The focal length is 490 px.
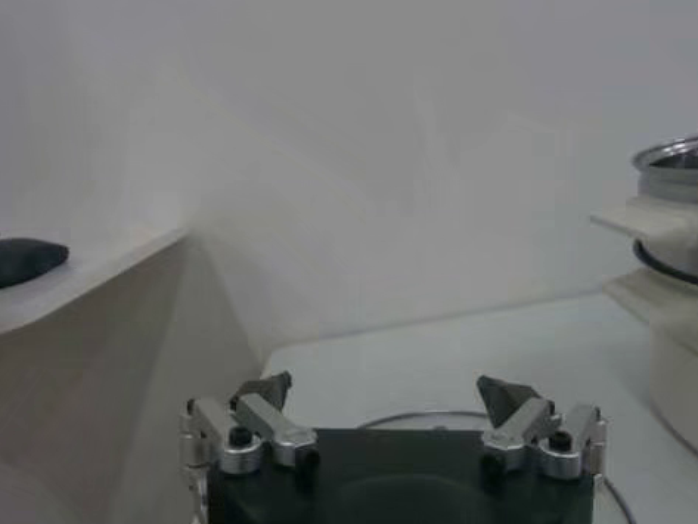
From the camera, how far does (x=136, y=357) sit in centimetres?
74.4

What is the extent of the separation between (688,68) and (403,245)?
403 mm

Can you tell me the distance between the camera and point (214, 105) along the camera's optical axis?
0.617 meters

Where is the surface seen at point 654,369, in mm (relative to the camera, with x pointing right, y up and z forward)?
(257, -91, 395)

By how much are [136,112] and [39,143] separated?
144 millimetres

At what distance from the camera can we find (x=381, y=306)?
2.245ft

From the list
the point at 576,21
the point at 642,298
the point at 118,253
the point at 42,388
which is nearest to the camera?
the point at 642,298

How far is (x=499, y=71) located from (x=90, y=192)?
1.819 ft

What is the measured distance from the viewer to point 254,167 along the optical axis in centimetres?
63.8

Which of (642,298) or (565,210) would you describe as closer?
(642,298)

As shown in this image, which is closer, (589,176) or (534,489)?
(534,489)

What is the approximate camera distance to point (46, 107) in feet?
2.086

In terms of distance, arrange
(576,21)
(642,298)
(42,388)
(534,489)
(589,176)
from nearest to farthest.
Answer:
(534,489), (642,298), (576,21), (589,176), (42,388)

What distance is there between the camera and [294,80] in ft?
1.965

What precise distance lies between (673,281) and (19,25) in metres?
0.751

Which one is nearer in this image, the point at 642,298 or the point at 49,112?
the point at 642,298

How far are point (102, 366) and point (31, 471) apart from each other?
0.252 m

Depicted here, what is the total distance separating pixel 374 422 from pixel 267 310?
28.1 cm

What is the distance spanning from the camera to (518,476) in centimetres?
13.9

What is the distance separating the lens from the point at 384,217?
643mm

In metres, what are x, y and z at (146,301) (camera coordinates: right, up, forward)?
(-0.292, -0.058, 0.713)

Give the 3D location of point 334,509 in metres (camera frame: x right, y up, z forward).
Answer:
(-0.004, -0.063, 0.123)

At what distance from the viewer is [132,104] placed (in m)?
0.625
